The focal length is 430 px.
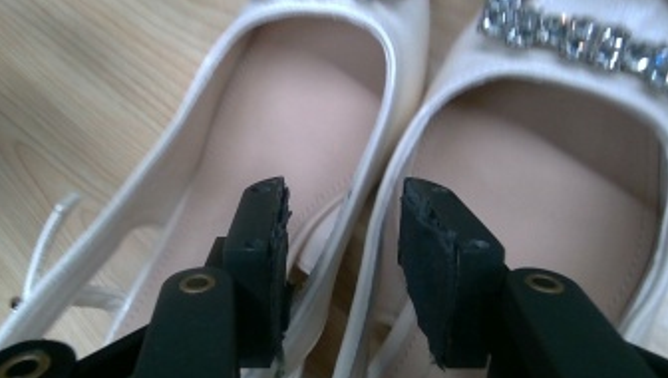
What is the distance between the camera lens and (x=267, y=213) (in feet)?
0.280

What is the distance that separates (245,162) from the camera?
17.5cm

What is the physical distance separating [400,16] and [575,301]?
89mm

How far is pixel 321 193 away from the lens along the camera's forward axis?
0.165m

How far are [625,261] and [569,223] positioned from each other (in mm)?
19

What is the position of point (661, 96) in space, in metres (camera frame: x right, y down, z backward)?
(0.078, -0.022, -0.107)

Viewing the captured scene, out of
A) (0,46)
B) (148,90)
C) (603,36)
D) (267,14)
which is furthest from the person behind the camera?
(0,46)

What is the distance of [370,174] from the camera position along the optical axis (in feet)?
0.390

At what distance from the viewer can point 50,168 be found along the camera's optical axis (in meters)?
0.200

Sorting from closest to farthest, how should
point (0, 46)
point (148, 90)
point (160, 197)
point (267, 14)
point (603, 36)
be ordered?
point (603, 36), point (267, 14), point (160, 197), point (148, 90), point (0, 46)

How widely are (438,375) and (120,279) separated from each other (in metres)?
0.134

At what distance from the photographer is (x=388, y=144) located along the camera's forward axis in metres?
0.119

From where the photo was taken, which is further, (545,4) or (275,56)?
(275,56)

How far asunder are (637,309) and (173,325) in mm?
136

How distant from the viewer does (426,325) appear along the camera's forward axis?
86 mm

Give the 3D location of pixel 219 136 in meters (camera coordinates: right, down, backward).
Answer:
(-0.048, -0.022, -0.180)

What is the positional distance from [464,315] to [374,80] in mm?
111

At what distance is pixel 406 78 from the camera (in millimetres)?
111

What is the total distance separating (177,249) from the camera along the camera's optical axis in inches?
6.95

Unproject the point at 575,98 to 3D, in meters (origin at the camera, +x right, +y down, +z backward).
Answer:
(0.080, -0.030, -0.148)

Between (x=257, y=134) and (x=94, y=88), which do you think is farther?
(x=94, y=88)
